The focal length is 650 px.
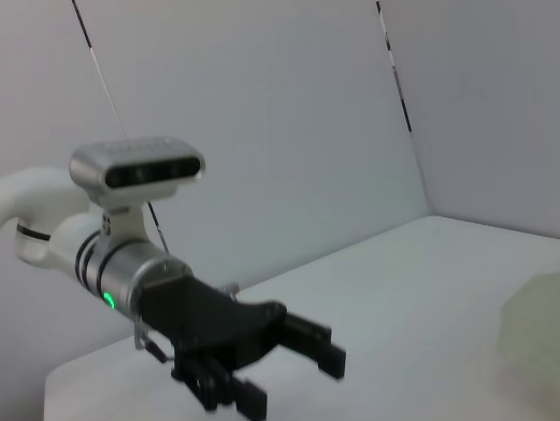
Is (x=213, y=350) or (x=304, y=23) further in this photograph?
(x=304, y=23)

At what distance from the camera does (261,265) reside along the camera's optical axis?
0.96 meters

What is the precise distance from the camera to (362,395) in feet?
1.79

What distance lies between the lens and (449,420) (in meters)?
0.47

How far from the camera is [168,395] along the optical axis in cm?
66.8

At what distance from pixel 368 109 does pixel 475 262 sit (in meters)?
0.32

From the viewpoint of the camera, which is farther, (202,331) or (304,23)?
(304,23)

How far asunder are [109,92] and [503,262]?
21.28 inches

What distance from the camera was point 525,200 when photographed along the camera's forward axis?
788 millimetres

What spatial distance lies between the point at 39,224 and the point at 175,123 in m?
0.37

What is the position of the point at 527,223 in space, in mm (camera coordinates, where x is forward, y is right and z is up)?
(799, 305, -16)

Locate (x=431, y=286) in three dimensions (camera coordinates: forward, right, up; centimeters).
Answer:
(73.3, 17.2, -8.7)

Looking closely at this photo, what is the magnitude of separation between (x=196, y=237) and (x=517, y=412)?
56.6 centimetres

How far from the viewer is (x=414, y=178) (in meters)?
1.02

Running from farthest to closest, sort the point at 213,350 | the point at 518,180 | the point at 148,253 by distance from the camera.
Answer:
the point at 518,180
the point at 148,253
the point at 213,350

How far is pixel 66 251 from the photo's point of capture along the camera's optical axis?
52.6 cm

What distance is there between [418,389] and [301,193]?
48.0 centimetres

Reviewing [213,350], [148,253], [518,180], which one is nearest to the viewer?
[213,350]

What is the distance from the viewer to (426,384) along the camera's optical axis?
53.0 centimetres

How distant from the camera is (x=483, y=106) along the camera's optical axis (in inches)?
31.56

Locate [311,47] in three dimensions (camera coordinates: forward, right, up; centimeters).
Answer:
(94.0, 4.5, 23.3)

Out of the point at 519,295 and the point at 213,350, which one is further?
the point at 519,295

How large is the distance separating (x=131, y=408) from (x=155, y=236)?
0.988 feet
